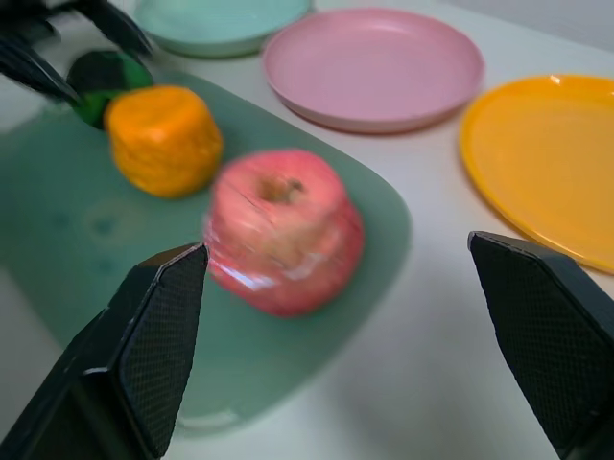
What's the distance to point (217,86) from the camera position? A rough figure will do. 354 mm
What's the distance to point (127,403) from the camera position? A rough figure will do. 58 mm
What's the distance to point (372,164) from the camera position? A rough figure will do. 280 mm
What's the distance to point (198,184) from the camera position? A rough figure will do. 248 mm
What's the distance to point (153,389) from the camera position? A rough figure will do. 66 mm
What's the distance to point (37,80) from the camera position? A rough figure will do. 252 mm
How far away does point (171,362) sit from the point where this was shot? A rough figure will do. 73 mm
